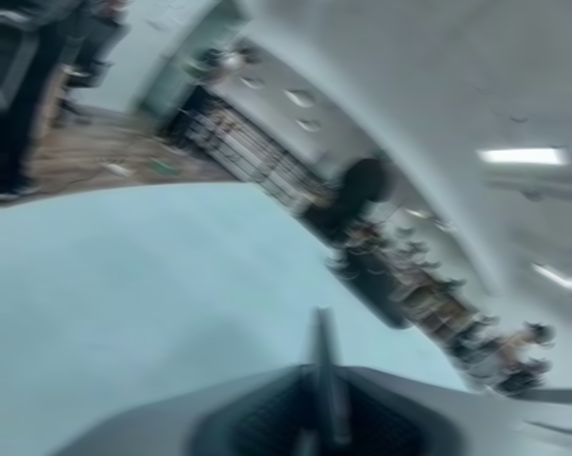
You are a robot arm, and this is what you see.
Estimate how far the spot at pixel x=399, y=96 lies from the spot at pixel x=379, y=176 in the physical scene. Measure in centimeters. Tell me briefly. About 221 cm apart.
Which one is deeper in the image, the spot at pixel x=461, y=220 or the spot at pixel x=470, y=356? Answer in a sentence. That's the spot at pixel x=461, y=220.
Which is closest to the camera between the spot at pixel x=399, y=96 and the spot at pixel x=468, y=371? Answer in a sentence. The spot at pixel x=468, y=371 is nearer the lens.
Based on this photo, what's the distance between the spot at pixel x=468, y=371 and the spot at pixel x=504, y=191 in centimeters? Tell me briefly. 377 cm or so.
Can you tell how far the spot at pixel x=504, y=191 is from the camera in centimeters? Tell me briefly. About 297 cm from the camera.
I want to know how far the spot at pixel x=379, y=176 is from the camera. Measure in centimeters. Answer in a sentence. I'd say 237 cm.
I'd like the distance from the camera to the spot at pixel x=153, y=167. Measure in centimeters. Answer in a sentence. Its depth is about 209 cm.
